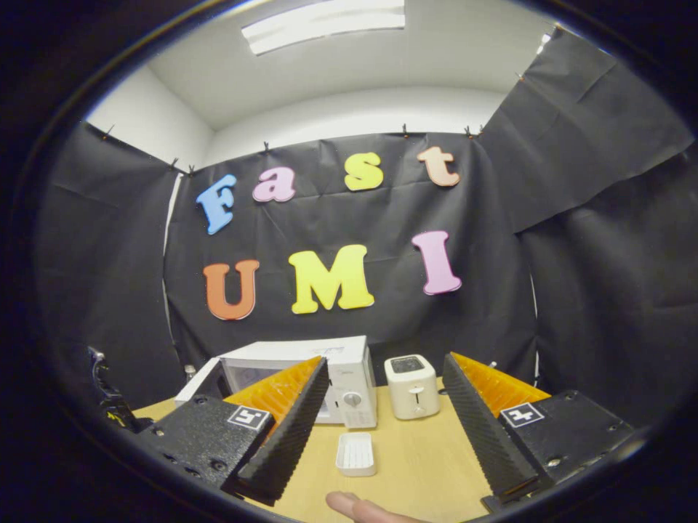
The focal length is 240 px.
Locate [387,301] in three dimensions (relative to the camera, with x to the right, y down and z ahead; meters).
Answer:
(0.157, 0.191, 0.948)

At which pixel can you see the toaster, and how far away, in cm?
(412, 386), 49.1 cm

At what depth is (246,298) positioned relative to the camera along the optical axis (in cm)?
100.1

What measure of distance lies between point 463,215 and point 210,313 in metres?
1.308

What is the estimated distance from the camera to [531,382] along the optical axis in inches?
28.08

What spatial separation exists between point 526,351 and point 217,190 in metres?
1.838

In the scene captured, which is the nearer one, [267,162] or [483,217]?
[483,217]

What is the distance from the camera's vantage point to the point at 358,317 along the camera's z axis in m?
0.951

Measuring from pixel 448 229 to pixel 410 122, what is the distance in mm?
919

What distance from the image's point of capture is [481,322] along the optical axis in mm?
859

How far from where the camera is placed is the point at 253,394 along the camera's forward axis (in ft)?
0.310

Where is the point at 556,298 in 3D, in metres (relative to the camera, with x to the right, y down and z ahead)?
(0.809, 0.162, 0.635)

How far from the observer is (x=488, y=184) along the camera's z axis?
977 millimetres

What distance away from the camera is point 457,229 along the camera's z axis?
956mm

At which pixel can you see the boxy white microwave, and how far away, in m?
(353, 376), 0.480 m

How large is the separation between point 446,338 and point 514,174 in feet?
3.015

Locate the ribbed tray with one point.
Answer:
[355,454]

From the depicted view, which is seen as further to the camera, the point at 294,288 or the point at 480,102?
the point at 480,102

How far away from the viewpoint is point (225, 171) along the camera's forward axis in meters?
1.135
